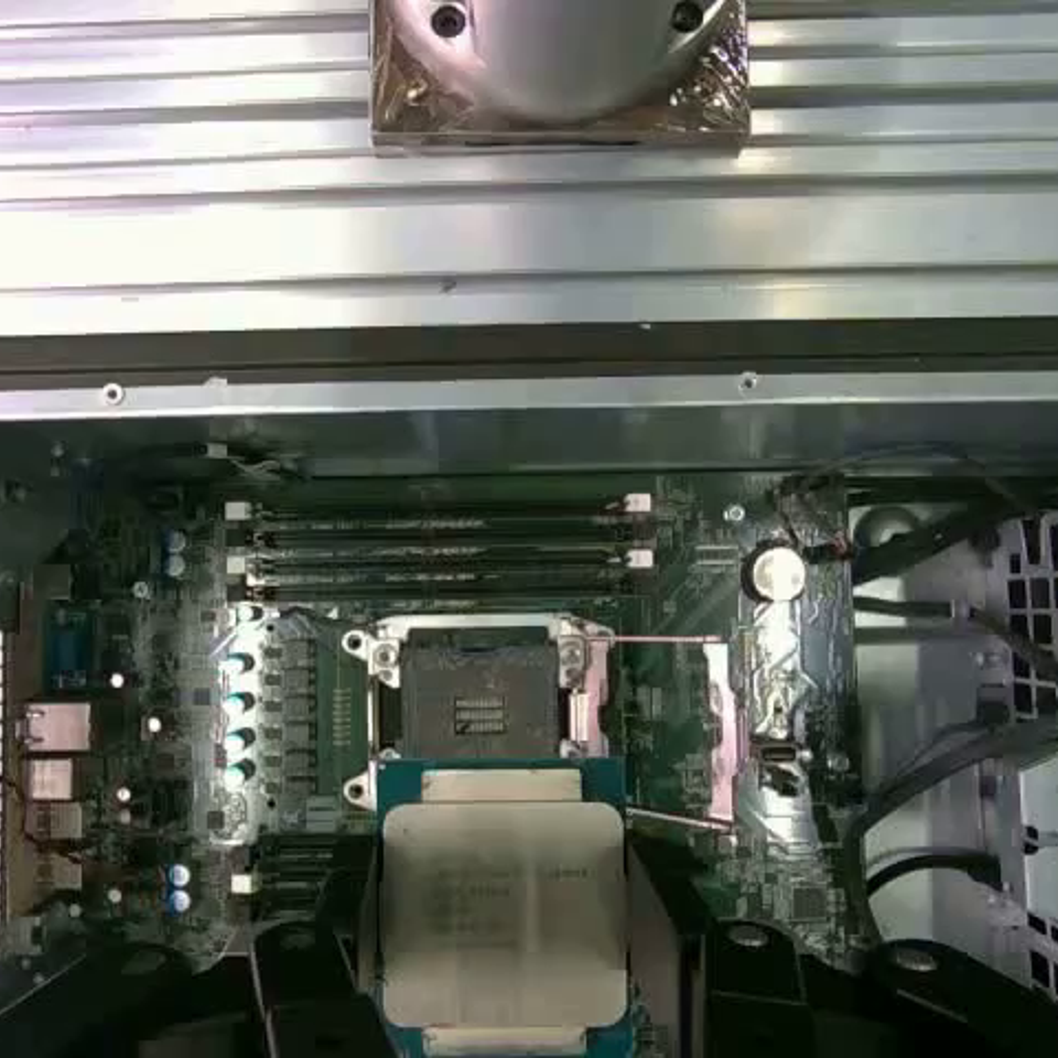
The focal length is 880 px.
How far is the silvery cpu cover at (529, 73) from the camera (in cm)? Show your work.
Real size ≈ 15.6 cm
Edge pixels: (373, 73), (746, 73)
Apparent size = 746 − 373 = 373 px
Distance from the camera = focal length × real size ÷ apparent size = 880 × 15.6 ÷ 373 = 36.8 cm
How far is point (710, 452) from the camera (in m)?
0.31
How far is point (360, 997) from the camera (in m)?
0.10
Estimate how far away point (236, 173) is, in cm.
37.6
